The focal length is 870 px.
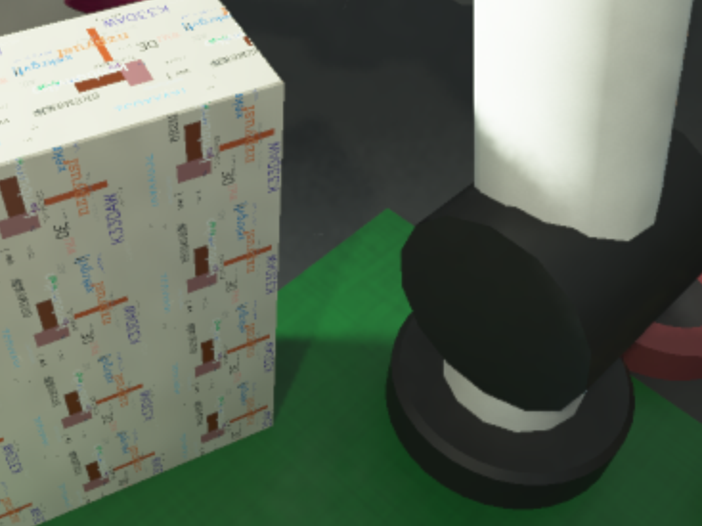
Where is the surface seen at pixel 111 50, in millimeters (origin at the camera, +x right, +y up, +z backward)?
(-83, 74, -295)

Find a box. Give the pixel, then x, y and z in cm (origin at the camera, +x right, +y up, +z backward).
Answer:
(18, 257), at (-11.2, 0.2, -28.5)

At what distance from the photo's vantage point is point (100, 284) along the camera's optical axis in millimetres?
315

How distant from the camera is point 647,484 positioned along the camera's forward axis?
0.46 metres

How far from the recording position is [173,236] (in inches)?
12.49

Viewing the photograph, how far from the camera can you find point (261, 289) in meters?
0.37

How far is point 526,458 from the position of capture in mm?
427

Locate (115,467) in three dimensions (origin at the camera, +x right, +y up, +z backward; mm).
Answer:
(-114, -99, -414)

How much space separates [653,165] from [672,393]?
21.5 centimetres

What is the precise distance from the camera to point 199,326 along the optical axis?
0.37 meters

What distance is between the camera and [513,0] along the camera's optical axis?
29.0 centimetres

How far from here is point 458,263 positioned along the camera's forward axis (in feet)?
1.18
